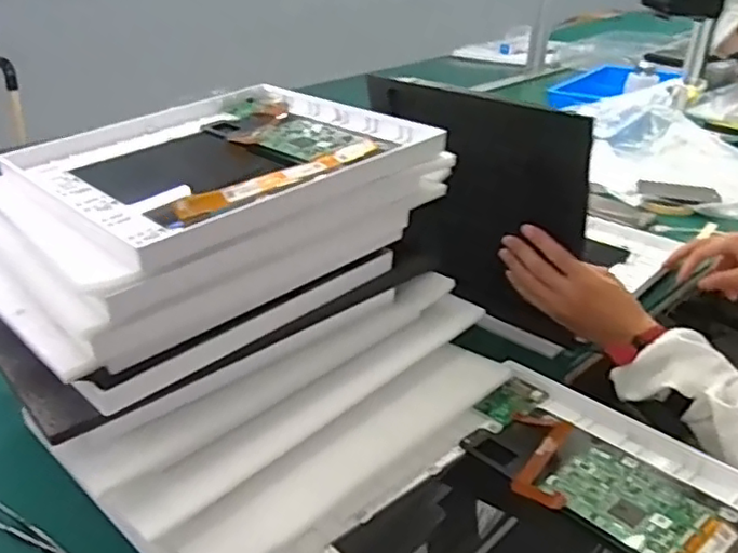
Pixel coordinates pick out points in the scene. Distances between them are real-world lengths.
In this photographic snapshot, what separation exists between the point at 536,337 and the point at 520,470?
27.5 cm

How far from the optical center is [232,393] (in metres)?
0.507

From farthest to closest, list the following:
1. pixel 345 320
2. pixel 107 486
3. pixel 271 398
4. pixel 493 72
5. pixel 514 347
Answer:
pixel 493 72 > pixel 514 347 > pixel 345 320 > pixel 271 398 > pixel 107 486

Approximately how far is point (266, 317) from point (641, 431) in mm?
325

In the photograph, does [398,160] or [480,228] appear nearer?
[398,160]

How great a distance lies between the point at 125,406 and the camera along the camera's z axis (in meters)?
0.441

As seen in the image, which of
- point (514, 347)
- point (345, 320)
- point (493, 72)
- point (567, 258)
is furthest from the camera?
point (493, 72)

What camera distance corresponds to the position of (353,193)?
53.4cm

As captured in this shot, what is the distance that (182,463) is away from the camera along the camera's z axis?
46.0cm

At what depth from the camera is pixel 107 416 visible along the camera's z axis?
0.432m

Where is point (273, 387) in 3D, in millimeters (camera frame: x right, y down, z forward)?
(-78, 89, 528)

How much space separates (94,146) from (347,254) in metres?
0.263

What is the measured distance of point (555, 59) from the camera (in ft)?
7.035

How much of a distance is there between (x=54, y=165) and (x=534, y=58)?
173.0 cm

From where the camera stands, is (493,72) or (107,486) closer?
(107,486)

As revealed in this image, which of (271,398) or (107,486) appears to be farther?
(271,398)

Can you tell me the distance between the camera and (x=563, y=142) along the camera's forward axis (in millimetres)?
620

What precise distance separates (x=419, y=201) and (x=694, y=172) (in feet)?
2.812

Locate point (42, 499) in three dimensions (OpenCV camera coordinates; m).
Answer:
(-0.283, 0.194, 0.542)

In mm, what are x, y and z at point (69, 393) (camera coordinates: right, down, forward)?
(-211, 83, 441)

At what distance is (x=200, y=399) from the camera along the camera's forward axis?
492 mm

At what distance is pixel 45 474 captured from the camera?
0.564m

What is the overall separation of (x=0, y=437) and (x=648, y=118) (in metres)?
1.192
